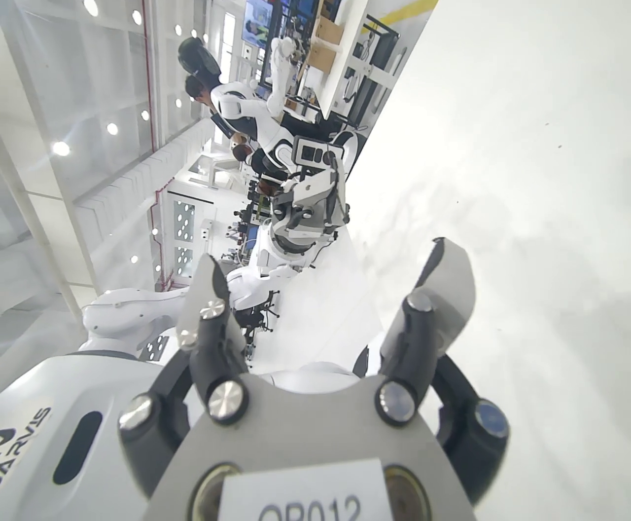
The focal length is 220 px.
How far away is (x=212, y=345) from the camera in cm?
7.5

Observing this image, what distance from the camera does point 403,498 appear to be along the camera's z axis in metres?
0.05

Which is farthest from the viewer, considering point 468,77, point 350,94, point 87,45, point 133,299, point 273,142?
point 87,45

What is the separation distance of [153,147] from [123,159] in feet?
2.24

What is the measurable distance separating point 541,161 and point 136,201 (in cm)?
557.2

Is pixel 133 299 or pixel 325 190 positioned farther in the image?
pixel 133 299

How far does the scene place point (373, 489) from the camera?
1.74 inches

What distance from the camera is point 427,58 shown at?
365 millimetres

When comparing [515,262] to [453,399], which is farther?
[515,262]

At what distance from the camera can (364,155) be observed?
21.33 inches

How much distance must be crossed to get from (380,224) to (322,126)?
5.778 ft

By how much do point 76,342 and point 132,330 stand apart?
5.18 m

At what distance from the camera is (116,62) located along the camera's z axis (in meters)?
3.50

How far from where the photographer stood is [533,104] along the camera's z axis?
206mm

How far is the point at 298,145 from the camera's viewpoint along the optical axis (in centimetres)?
28.7

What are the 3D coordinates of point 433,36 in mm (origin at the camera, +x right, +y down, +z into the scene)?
(167, -341, 361)

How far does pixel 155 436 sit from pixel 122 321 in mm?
518

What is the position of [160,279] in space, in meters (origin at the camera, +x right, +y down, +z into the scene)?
(-3.948, 0.836, 5.068)

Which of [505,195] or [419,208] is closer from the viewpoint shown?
[505,195]

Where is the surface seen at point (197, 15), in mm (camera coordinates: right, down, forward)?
(-2563, -4373, 4181)

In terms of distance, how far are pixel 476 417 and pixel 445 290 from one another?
0.133ft

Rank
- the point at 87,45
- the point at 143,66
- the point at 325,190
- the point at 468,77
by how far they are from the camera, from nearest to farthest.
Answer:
1. the point at 325,190
2. the point at 468,77
3. the point at 87,45
4. the point at 143,66

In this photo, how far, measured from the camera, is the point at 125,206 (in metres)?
3.96
